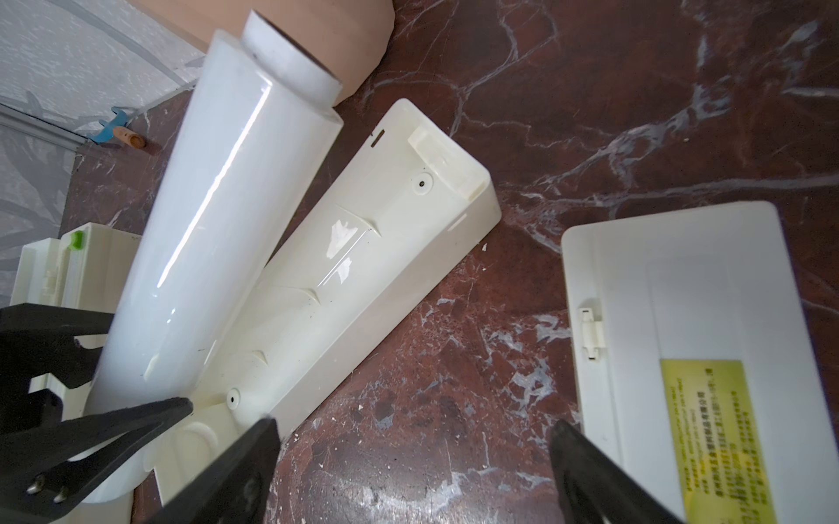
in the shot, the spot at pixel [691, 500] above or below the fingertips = below
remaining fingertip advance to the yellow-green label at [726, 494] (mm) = 12
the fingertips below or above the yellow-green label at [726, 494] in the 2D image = above
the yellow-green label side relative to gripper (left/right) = right
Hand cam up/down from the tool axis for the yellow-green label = down
